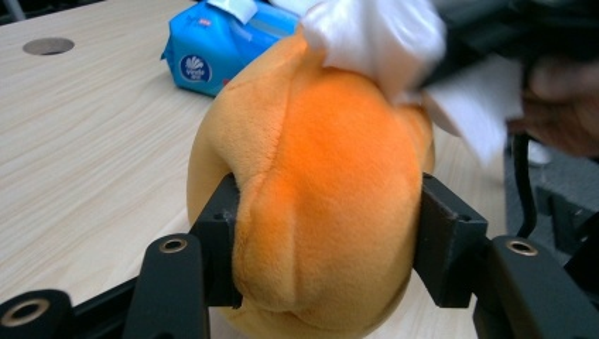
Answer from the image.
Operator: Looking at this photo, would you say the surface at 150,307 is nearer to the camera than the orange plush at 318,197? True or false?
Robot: true
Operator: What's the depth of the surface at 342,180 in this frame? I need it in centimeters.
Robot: 7.4
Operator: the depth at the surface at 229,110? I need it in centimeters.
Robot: 8.5
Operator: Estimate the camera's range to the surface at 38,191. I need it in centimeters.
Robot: 21.5
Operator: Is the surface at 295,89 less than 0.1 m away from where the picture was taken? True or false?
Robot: true
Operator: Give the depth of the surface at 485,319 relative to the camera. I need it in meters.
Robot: 0.066
